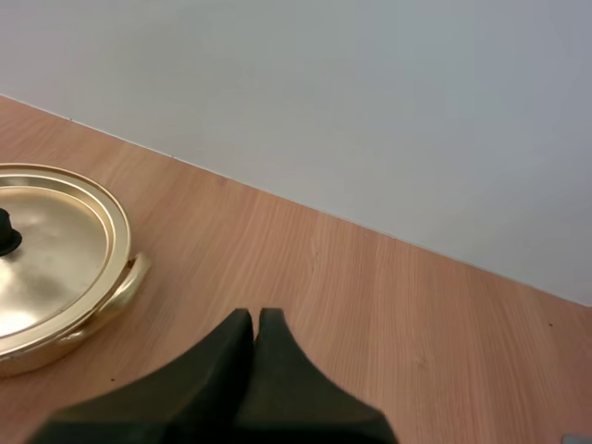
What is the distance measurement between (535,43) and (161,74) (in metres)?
0.363

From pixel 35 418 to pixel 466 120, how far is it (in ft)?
1.442

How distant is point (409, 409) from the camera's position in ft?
1.069

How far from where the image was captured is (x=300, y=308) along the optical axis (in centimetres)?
36.7

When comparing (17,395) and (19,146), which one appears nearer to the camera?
(17,395)

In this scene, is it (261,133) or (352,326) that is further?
(261,133)

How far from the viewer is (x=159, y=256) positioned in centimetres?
36.3

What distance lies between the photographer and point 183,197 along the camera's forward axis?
426mm

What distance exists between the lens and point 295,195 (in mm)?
469

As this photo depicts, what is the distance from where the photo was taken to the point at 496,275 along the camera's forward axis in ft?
1.580

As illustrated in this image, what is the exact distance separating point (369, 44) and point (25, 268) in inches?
13.04

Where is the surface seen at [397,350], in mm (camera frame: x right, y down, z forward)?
(101, 127, 364)

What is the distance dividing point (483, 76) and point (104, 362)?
40.9 centimetres

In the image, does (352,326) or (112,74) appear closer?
(352,326)

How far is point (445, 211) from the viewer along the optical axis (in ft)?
1.426

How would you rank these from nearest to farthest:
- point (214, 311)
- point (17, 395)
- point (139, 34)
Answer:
1. point (17, 395)
2. point (214, 311)
3. point (139, 34)

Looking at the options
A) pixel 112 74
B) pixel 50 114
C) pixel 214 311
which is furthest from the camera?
pixel 50 114

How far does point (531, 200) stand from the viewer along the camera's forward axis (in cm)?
40.0

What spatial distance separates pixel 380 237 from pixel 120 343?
32.0 cm

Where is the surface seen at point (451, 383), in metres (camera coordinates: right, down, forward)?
(0.153, 0.157, 0.355)

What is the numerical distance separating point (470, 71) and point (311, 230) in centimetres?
23.7

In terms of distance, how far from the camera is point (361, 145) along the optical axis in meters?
0.400

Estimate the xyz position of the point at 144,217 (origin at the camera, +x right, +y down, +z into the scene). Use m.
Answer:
(-0.168, -0.009, 0.391)
